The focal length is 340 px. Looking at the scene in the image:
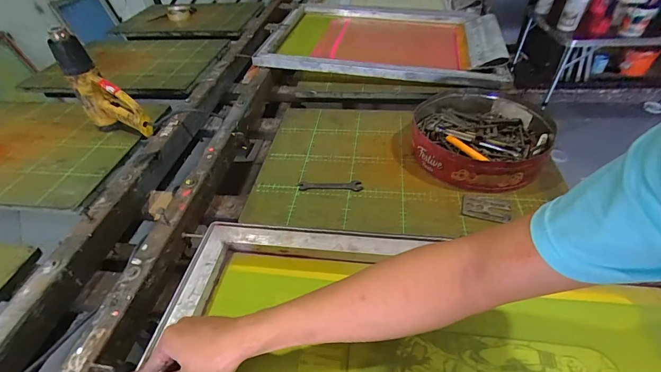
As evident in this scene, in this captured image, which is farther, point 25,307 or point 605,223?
point 25,307

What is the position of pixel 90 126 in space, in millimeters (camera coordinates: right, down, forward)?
(-601, -148, 840)

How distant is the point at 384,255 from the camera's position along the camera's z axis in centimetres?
50.9

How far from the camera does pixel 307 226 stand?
594 mm

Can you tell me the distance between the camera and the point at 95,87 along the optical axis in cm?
76.3

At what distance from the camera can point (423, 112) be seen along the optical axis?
0.781 m

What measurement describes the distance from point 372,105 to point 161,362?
774 millimetres

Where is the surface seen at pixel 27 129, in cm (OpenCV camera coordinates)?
(-76.6, -14.4, 85.0)

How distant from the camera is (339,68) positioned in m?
0.918

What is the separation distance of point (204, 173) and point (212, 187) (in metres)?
0.030

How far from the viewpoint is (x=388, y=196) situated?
0.631m

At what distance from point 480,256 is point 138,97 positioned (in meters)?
1.062

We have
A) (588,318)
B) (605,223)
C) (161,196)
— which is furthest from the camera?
(161,196)

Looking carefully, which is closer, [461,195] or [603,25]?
[461,195]

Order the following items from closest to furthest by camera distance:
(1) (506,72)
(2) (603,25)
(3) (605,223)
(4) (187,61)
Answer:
(3) (605,223) → (1) (506,72) → (4) (187,61) → (2) (603,25)

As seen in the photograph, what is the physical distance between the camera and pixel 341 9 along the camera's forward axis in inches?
49.05

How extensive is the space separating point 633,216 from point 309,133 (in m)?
0.636

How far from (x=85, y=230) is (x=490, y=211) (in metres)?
0.687

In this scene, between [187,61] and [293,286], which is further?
[187,61]

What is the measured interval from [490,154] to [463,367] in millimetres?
409

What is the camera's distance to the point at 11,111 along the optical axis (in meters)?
0.920

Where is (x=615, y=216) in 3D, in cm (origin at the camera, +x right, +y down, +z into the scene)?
(21.0, 2.2, 24.7)

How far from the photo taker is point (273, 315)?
0.360 m
